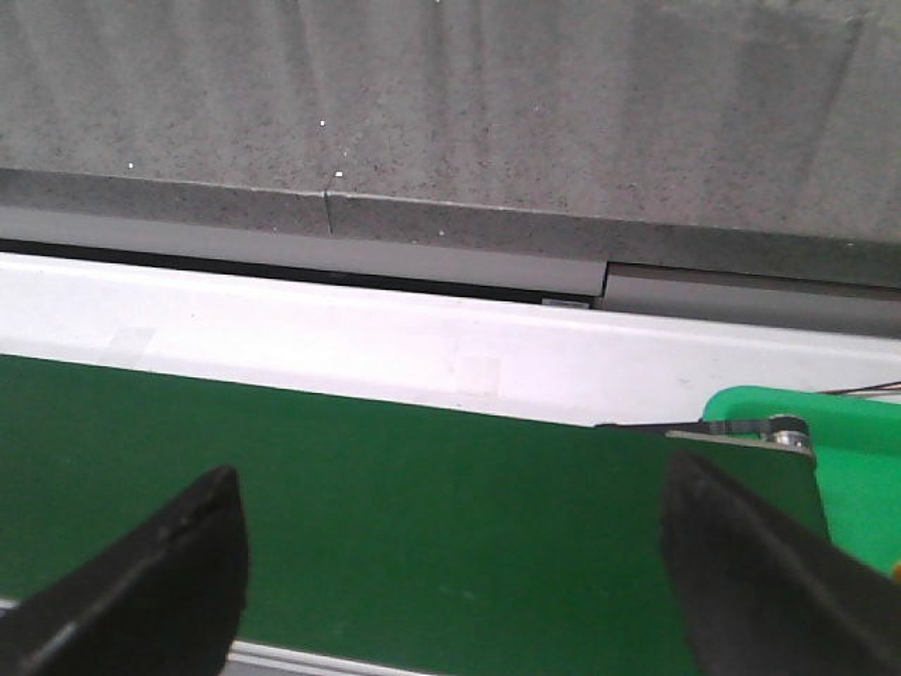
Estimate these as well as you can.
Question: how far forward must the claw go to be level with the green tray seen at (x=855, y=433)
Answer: Approx. 28.7 cm.

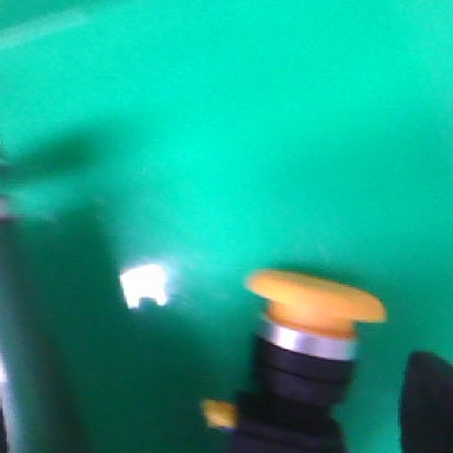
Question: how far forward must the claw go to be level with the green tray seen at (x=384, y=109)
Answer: Approx. 10.8 cm.

